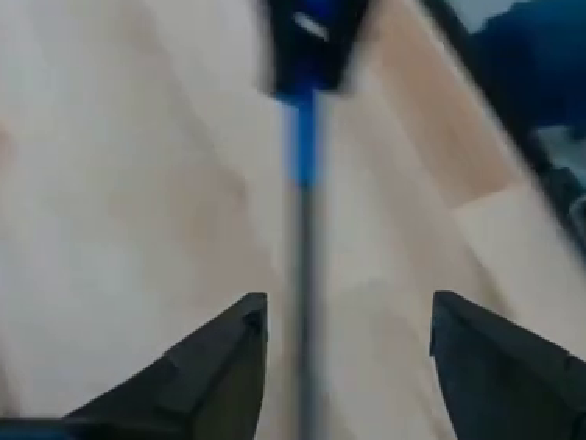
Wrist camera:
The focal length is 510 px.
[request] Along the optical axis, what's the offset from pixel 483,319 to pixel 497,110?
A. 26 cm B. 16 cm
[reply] B.
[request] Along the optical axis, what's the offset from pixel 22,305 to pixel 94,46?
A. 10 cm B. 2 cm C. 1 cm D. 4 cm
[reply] D.
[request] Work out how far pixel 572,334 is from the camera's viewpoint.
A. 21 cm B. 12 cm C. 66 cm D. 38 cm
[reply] A.
